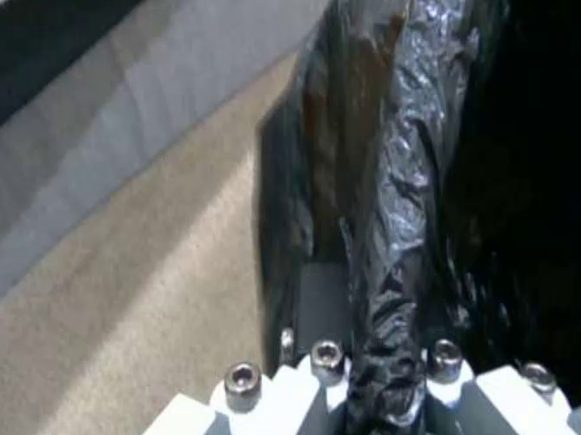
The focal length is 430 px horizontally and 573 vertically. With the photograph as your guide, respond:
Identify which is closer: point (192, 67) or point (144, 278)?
point (144, 278)

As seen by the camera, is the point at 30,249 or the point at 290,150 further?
the point at 30,249

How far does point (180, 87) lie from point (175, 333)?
24.5 centimetres

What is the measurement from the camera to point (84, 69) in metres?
0.468

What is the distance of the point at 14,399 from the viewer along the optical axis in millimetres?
449

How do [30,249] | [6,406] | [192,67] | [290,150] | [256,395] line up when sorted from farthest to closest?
[192,67]
[30,249]
[6,406]
[290,150]
[256,395]

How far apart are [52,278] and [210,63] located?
283mm

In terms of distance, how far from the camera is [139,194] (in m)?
0.573

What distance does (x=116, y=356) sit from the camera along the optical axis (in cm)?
46.5

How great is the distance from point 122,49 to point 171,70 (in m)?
0.072

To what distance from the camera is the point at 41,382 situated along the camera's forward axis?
0.456 meters

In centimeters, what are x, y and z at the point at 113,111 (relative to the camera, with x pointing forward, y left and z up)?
(51.5, 20.5, 9.2)

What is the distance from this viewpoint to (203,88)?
0.601 m

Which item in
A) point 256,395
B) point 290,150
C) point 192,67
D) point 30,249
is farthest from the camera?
point 192,67

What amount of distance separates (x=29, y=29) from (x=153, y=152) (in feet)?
0.832

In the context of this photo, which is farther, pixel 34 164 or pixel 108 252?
pixel 108 252

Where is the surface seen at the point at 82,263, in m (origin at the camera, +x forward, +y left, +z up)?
(0.525, 0.250, -0.043)

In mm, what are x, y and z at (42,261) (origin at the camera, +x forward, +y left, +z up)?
(529, 299, -41)

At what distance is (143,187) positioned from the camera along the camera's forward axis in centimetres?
57.7

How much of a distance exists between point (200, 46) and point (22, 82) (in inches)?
9.64

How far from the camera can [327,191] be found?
0.402 feet

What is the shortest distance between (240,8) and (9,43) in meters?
0.313

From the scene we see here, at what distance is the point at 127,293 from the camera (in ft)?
1.647
